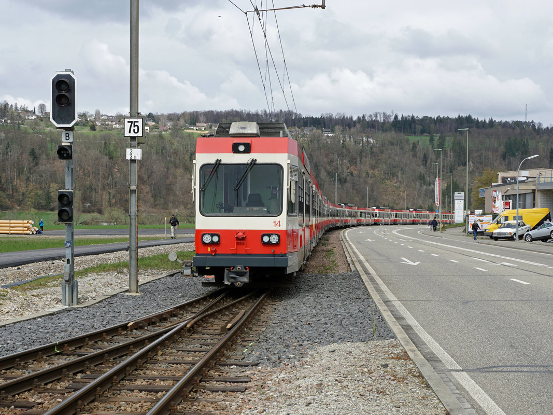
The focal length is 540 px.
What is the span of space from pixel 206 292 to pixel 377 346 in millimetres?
6753

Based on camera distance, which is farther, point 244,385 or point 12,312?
point 12,312

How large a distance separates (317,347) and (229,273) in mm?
4144

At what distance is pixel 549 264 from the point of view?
19658 millimetres

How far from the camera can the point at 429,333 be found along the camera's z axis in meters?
8.14

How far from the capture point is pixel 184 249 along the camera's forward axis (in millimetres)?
27937

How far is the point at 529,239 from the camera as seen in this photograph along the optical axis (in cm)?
4052

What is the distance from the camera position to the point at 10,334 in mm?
8063

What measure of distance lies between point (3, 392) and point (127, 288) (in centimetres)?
852

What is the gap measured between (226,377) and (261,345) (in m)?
1.66

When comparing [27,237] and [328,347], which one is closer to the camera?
[328,347]

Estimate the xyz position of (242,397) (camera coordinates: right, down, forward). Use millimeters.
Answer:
(-335, 1883, 5412)

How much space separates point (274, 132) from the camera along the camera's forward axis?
12.5 meters

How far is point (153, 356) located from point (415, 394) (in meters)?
3.30

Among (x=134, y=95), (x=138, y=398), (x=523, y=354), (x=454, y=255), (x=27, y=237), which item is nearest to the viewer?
(x=138, y=398)

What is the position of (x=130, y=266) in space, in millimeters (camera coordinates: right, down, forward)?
(-3386, 1380, 12703)

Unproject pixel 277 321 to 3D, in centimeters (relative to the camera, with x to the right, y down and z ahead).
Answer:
(2, 197, 941)

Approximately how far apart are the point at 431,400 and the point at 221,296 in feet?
24.6

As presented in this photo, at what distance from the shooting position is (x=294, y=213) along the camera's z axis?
12.2 metres

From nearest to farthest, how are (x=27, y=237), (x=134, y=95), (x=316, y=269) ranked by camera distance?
(x=134, y=95)
(x=316, y=269)
(x=27, y=237)

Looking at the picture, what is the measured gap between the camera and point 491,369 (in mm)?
6208

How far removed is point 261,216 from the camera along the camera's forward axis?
11381 millimetres

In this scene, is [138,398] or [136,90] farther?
[136,90]
